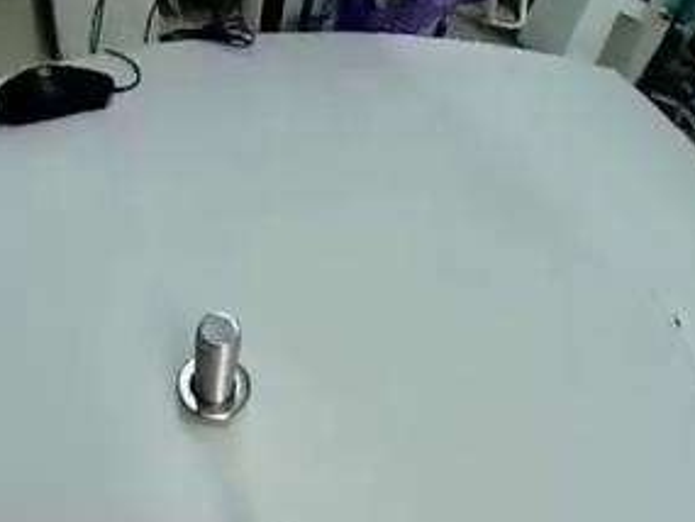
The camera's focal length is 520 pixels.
The spot at column 115, row 352 has a depth from the camera of 26.0 centimeters.
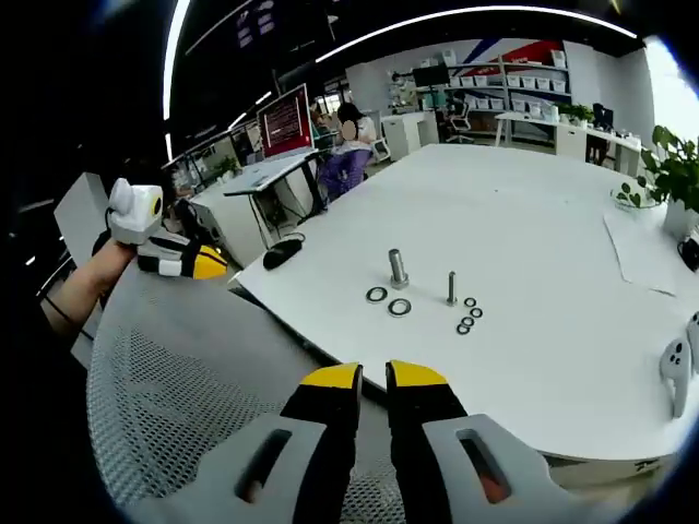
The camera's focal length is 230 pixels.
The spot at column 379, row 243 has a depth from the camera of 50.0 centimeters.
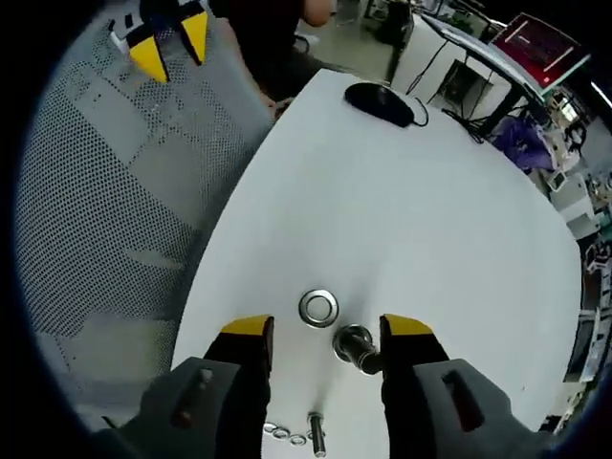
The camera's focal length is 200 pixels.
The spot at column 452, row 368 has a depth from the camera of 4.8 centimeters.
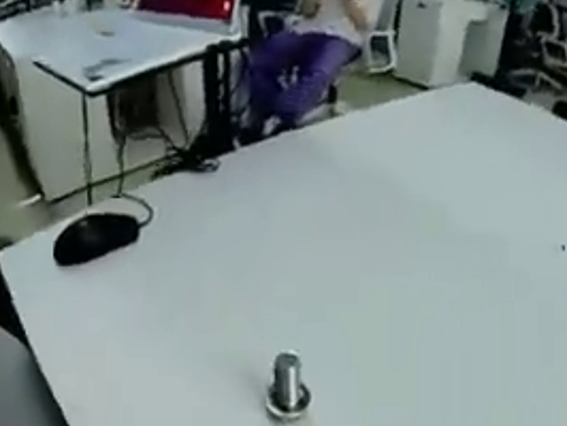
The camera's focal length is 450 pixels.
The spot at column 384, row 90 has a depth from the camera of 342.0 centimeters.
